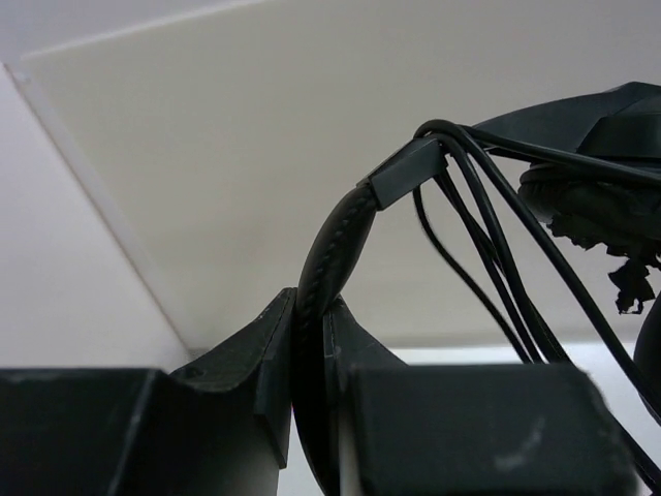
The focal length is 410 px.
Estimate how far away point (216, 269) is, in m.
0.63
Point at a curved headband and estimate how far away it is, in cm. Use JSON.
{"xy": [336, 243], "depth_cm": 11.8}
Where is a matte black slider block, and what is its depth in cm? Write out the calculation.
Pixel: (408, 171)
Opposite edges: (393, 155), (415, 187)
Span in pixels = √((415 - 393)² + (187 - 155)²) = 39 px
Physical span ≈ 1.2 cm
Distance from the camera = focal length × physical span / span in pixels = 410 × 1.2 / 39 = 12.6 cm
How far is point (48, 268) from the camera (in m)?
0.51
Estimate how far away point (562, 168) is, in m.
0.12
